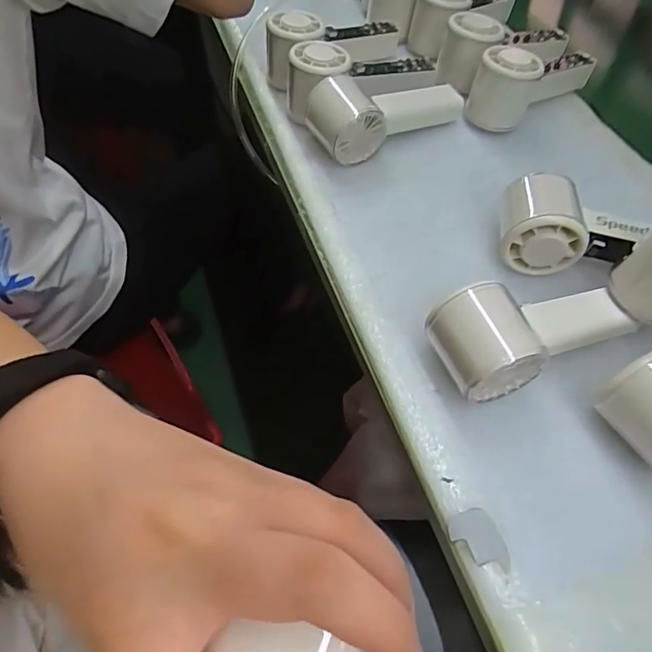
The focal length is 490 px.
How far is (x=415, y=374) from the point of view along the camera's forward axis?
12.96 inches

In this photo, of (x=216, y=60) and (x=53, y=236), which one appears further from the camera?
(x=216, y=60)

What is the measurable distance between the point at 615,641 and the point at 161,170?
109.2cm

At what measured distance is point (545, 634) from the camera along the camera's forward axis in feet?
0.80

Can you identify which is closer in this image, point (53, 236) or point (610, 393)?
point (610, 393)

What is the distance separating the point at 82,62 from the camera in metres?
1.10

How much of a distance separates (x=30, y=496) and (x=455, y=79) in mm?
532

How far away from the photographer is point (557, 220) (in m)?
0.33

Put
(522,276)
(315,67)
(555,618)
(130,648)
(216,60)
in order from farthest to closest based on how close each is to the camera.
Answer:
(216,60) > (315,67) > (522,276) > (555,618) > (130,648)

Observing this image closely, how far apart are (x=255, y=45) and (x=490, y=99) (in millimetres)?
292

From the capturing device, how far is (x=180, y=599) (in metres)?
0.12

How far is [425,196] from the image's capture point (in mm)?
437

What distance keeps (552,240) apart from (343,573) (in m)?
0.30

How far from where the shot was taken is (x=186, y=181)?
108.7 centimetres

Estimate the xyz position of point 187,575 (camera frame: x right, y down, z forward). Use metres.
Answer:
(-0.034, 0.062, 0.122)

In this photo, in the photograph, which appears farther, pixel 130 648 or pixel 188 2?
pixel 188 2

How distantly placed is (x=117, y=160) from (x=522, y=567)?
3.646ft

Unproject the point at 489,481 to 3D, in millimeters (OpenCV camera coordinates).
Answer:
(95, 91, 285)

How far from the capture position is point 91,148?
108.5 centimetres

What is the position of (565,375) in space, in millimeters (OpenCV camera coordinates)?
(159, 33, 324)

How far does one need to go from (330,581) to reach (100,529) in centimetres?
6.6

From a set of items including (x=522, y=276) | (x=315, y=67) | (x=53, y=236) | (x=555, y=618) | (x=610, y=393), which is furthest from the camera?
(x=53, y=236)

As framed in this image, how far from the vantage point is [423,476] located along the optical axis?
29.3 centimetres
